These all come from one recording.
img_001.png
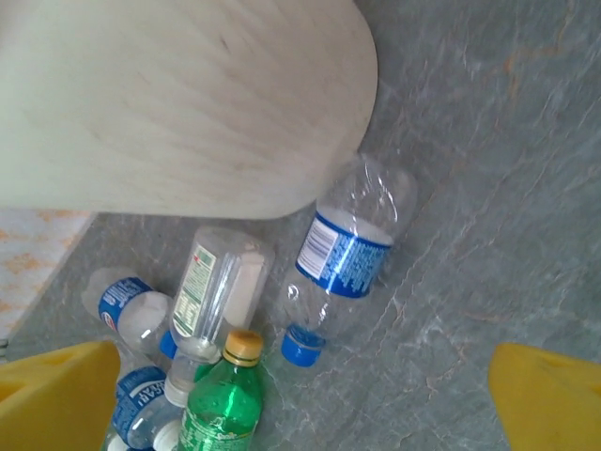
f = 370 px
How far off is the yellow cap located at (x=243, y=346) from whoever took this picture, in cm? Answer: 29.2 cm
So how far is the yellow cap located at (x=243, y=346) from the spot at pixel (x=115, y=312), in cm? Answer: 16.9 cm
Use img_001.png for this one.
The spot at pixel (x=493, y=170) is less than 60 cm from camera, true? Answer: yes
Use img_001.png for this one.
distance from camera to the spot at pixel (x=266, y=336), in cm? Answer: 33.1 cm
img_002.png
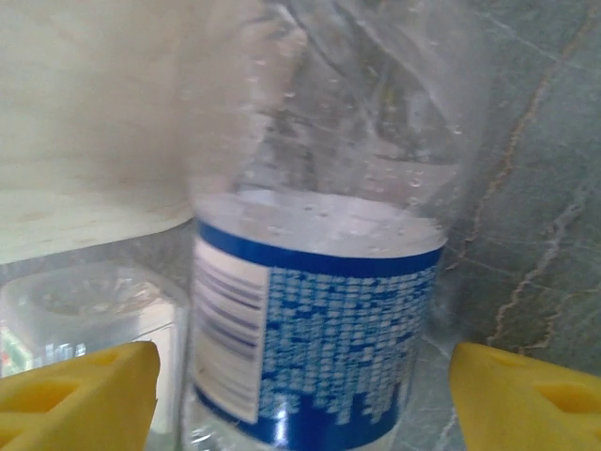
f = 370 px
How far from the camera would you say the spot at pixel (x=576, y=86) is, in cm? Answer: 8.3 cm
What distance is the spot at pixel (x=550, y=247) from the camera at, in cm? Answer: 8.9 cm
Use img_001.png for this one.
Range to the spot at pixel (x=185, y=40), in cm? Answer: 14.6 cm
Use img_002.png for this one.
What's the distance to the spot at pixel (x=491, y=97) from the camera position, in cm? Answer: 9.3 cm
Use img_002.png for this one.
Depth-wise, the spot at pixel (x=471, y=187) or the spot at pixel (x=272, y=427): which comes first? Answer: the spot at pixel (x=272, y=427)
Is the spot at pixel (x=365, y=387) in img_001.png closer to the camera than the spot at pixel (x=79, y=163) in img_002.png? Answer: no
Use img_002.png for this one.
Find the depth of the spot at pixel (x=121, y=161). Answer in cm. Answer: 9.6 cm
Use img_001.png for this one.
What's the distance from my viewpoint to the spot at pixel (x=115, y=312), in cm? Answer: 37.6 cm
